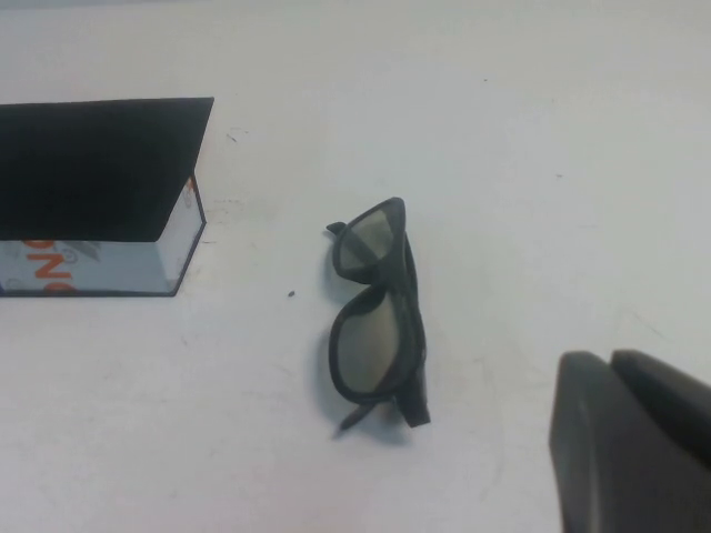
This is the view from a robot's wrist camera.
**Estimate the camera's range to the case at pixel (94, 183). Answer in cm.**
approx. 36.3 centimeters

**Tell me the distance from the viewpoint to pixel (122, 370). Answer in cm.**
approx. 31.4 centimeters

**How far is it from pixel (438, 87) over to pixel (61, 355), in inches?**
approx. 13.8 inches

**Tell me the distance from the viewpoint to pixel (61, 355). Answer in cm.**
approx. 32.3 centimeters

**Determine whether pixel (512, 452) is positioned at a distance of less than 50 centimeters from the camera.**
yep

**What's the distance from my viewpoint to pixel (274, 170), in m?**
approx. 0.447 meters

